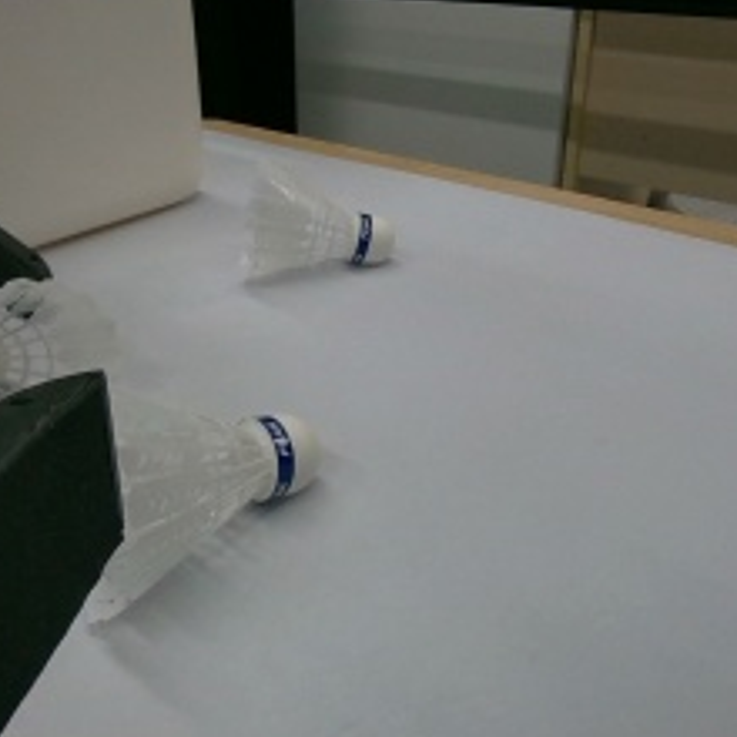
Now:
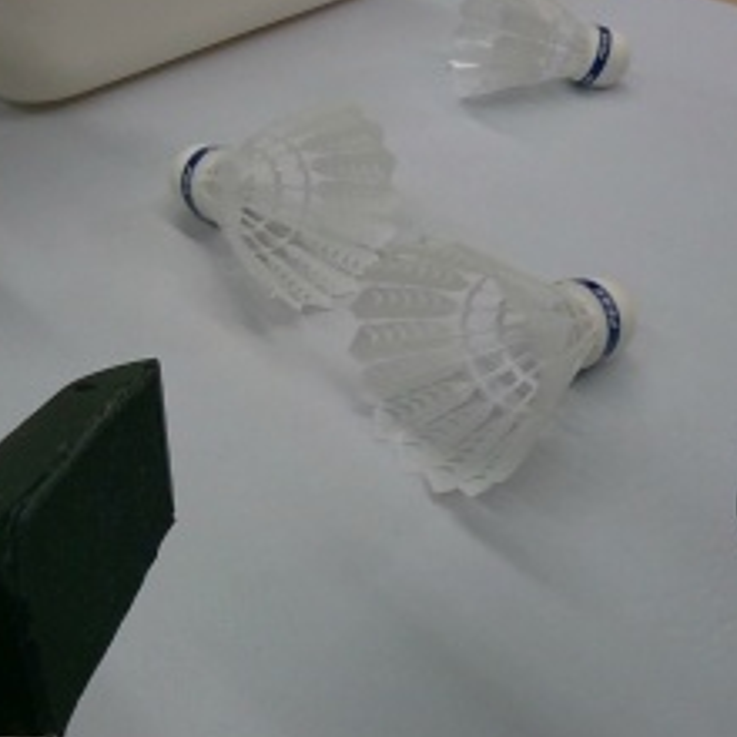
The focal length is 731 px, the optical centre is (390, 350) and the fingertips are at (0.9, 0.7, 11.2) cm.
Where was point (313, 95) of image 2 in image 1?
[107, 285]
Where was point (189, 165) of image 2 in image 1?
out of view
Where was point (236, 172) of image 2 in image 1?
out of view
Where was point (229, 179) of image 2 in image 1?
out of view
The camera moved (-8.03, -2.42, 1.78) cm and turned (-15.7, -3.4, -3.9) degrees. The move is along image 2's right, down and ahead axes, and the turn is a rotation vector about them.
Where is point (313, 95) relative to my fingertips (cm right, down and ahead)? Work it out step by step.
In image 1: (107, 285)
Lens distortion: small
Corrected for the turn = (107, 285) rotated by (15.7, 3.4, 3.9) degrees = (151, 57)
Parallax in x = 151 − 313 = -162 px
Pixels from centre = 151 − 390 = -239 px
Depth = (focal length × move right − pixels from centre × move ahead) ÷ parallax = (731 × (-8.03) − (-239) × 1.78) ÷ (-162) = (-5869.93 − (-425.42)) ÷ (-162) = -5444.51 ÷ (-162) = 33.6 cm
Right of the camera = (x − centre x) × depth ÷ focal length = (313 − 390) × 33.6 ÷ 731 = -3.5 cm
Down from the camera = (y − centre y) × depth ÷ focal length = (95 − 350) × 33.6 ÷ 731 = -11.7 cm
Offset = (right, down, depth) − fingertips = (-3.5, -11.7, 33.6) − (0.9, 0.7, 11.2) = (-4.4, -12.4, 22.4) cm
Between the fingers? no
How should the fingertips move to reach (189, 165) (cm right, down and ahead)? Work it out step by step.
In image 1: out of view, so can't triangulate
Depth ≈ 25.1 cm
Right of the camera = (x − centre x) × depth ÷ focal length = (189 − 390) × 25.1 ÷ 731 = -6.9 cm
Down from the camera = (y − centre y) × depth ÷ focal length = (165 − 350) × 25.1 ÷ 731 = -6.4 cm
Offset = (right, down, depth) − fingertips = (-6.9, -6.4, 25.1) − (0.9, 0.7, 11.2) = (-7.8, -7.1, 13.9) cm
Between the fingers? no
